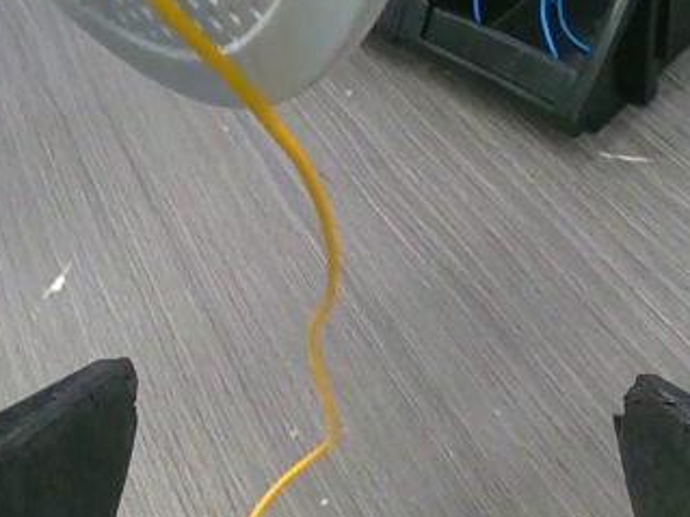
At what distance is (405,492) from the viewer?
1.074 feet

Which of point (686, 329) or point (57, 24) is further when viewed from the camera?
point (57, 24)

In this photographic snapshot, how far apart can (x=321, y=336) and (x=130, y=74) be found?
0.25 metres

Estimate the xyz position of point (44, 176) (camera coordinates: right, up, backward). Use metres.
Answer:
(-0.174, 0.048, -0.503)

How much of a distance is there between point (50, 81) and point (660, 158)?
15.12 inches

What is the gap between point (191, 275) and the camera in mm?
426

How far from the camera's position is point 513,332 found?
0.36 metres

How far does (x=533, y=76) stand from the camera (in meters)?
0.40

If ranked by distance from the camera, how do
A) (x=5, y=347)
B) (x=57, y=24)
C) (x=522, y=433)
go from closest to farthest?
(x=522, y=433)
(x=5, y=347)
(x=57, y=24)

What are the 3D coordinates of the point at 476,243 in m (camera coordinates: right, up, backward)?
(0.062, 0.007, -0.393)

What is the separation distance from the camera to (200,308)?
411 mm

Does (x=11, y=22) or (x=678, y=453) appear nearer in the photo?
(x=678, y=453)

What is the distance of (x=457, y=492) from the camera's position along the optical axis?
1.056 feet

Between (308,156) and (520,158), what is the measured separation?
11.3cm

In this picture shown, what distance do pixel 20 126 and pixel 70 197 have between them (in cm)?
8.7

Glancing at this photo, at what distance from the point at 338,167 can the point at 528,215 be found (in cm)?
10.6

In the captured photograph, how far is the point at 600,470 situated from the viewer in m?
0.31

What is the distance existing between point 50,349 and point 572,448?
25.3cm

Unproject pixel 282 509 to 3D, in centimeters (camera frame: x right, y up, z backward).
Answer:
(-2.5, -10.0, -33.6)

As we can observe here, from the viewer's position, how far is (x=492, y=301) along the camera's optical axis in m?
0.37

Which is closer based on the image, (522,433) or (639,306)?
(522,433)

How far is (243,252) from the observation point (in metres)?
0.43

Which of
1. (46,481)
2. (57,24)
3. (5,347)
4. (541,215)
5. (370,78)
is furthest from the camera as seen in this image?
(57,24)
